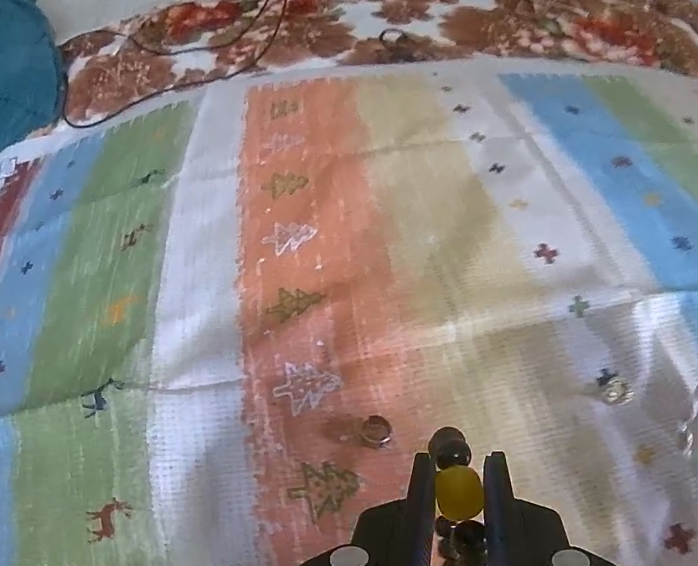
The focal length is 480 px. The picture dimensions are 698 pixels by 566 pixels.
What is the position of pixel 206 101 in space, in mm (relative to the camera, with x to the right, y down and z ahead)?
(-182, -222, 547)

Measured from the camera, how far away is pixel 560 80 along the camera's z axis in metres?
0.568

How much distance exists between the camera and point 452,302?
1.064ft

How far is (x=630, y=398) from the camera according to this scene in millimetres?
264

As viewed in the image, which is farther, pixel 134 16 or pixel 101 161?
pixel 134 16

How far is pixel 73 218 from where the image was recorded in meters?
0.439

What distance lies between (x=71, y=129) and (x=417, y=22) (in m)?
0.523

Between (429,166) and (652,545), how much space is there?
357 mm

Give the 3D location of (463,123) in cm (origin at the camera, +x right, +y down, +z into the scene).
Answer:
(11.3, -17.1, 48.2)

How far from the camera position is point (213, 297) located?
347 mm

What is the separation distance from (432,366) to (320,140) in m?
0.276

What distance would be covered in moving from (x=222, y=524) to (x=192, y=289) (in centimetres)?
17.7

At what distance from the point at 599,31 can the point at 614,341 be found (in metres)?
0.643

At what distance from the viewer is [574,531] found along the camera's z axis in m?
0.217

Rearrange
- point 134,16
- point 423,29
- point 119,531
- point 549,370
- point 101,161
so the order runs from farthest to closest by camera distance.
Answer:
point 134,16 → point 423,29 → point 101,161 → point 549,370 → point 119,531

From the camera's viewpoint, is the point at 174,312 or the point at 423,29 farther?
the point at 423,29

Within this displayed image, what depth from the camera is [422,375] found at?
29.3 centimetres

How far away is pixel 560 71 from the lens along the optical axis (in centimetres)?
59.1

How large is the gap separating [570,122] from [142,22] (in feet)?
2.401

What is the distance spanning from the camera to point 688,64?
62.7cm

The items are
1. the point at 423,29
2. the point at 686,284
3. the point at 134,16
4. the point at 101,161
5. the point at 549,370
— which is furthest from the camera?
the point at 134,16

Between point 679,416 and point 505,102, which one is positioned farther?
point 505,102

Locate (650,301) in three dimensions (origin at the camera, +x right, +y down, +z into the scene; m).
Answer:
(0.218, 0.009, 0.303)
